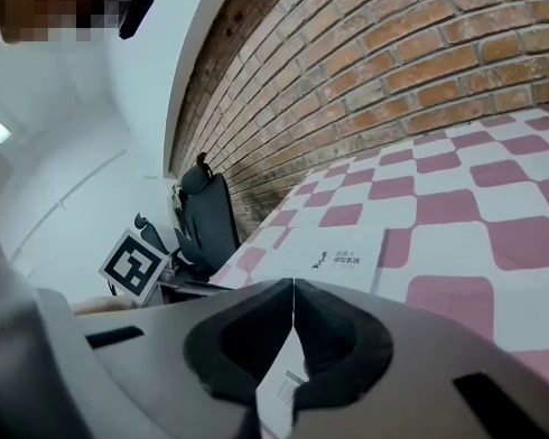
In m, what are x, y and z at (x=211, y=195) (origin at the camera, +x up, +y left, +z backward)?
(0.119, 0.330, -0.857)

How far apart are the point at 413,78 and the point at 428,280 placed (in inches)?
16.87

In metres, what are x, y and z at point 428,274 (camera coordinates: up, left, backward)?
(-0.063, -0.154, -0.132)

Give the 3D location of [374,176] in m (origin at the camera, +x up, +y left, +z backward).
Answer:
(0.091, -0.221, -0.326)

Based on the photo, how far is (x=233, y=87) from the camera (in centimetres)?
57.6

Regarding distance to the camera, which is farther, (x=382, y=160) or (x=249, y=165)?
(x=249, y=165)

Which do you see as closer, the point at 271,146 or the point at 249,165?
the point at 271,146

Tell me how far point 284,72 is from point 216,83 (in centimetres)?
38.3

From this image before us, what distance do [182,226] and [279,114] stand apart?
51.59 inches

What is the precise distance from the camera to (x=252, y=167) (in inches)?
35.04

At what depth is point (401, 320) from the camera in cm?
5.3

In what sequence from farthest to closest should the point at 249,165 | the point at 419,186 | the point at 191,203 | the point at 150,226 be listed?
1. the point at 150,226
2. the point at 191,203
3. the point at 249,165
4. the point at 419,186

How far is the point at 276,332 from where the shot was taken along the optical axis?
0.292 feet

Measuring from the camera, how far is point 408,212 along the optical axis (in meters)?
0.204

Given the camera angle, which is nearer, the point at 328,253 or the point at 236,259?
the point at 328,253

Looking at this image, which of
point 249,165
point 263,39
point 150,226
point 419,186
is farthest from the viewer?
point 150,226

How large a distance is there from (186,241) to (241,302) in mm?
1628

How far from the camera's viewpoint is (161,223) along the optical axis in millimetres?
2307

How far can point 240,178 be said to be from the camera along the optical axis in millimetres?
1064

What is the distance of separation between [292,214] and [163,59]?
90.2cm

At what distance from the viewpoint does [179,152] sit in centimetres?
148.7

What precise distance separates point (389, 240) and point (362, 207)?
0.097m

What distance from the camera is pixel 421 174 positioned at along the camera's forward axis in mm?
232
